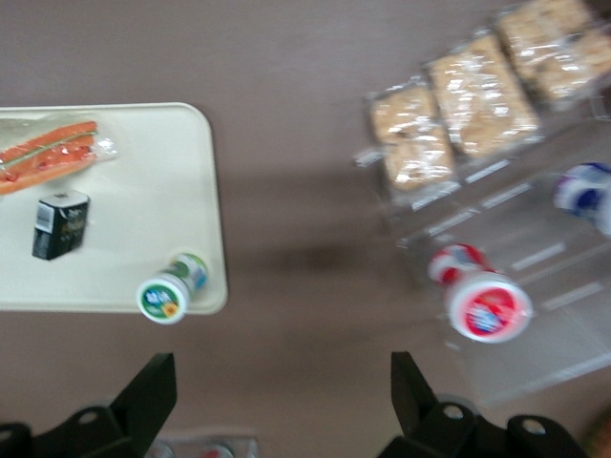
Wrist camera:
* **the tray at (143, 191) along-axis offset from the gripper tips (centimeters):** 30.6
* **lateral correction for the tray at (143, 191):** left
